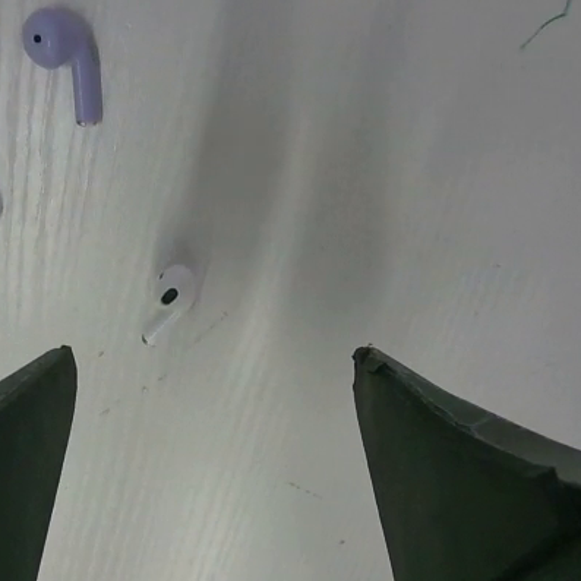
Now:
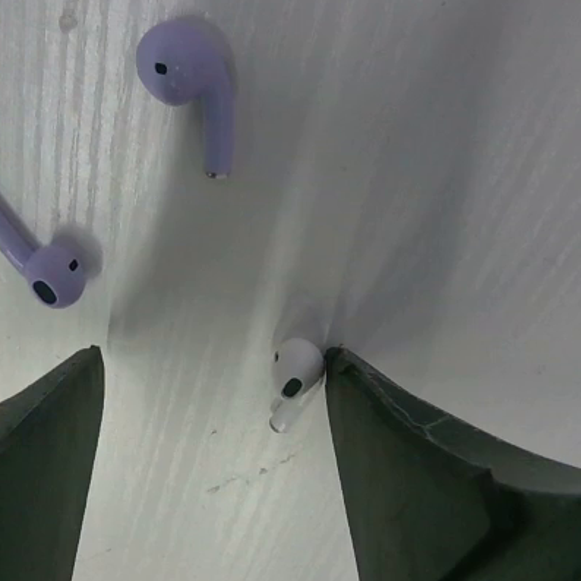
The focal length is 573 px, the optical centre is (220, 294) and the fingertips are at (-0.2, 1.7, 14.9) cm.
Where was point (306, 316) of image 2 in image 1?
[181, 247]
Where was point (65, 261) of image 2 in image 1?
out of view
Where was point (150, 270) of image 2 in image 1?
[41, 206]
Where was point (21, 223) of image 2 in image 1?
out of view
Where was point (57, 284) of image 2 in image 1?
out of view
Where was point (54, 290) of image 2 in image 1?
out of view
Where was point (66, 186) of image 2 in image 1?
out of view
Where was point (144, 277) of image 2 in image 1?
[37, 212]
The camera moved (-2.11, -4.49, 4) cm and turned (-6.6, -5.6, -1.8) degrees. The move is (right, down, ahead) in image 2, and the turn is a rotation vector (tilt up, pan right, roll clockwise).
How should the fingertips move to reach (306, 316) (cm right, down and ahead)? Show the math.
Same point in image 1: (181, 247)
Lens distortion: small
With the camera's turn undone = (181, 247) rotated by (6.6, 5.6, 1.8) degrees = (240, 179)
Shift in y = 179 − 316 = -137 px
Pixels from centre = 179 − 294 = -115 px
Depth = (focal length × move down − pixels from centre × move ahead) / shift = (573 × (-4.49) − (-115) × 4) / (-137) = (-2572.77 − (-460)) / (-137) = -2112.77 / (-137) = 15.4 cm
Right of the camera = (x − centre x) × depth / focal length = (306 − 220) × 15.4 / 573 = 2.3 cm
Down from the camera = (y − centre y) × depth / focal length = (316 − 294) × 15.4 / 573 = 0.6 cm
From the fingertips = (right, down, depth) − fingertips = (2.3, 0.6, 15.4) − (-0.2, 1.7, 14.9) = (2.5, -1.1, 0.5) cm
Is that point where the fingertips would close? maybe
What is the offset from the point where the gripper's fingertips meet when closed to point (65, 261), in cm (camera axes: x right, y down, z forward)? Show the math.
Same point in image 1: out of view, so can't triangulate
Estimated depth ≈ 13.8 cm
Right of the camera = (x − centre x) × depth / focal length = (65 − 220) × 13.8 / 573 = -3.7 cm
Down from the camera = (y − centre y) × depth / focal length = (261 − 294) × 13.8 / 573 = -0.8 cm
From the fingertips = (right, down, depth) − fingertips = (-3.7, -0.8, 13.8) − (-0.2, 1.7, 14.9) = (-3.5, -2.5, -1.1) cm
Is that point where the fingertips would close? no
